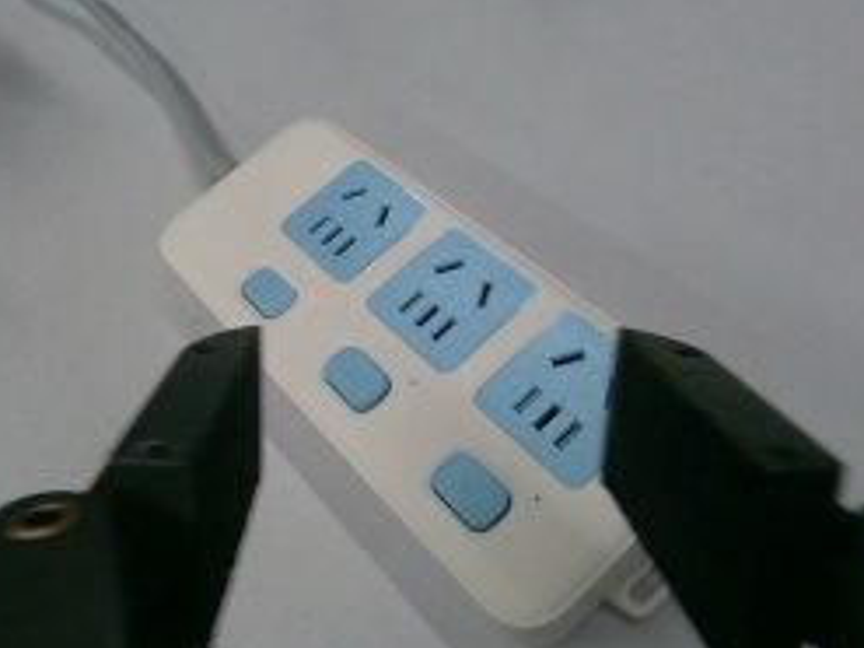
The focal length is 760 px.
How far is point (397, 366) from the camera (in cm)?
19.4
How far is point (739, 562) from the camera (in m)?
0.074
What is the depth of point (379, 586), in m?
0.196
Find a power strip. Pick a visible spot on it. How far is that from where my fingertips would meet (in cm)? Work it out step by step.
Where the fingertips would meet: pixel (419, 369), depth ≈ 11.2 cm
Power strip: pixel (435, 352), depth ≈ 19.3 cm
Forward = object depth − fingertip depth = 19.3 − 11.2 = 8.1 cm
Right of the fingertips ≈ 1.1 cm
Down from the fingertips ≈ 0.0 cm
Distance = √(forward² + right² + down²) = √(8.1² + 1.1² + 0.0²) = 8.2 cm
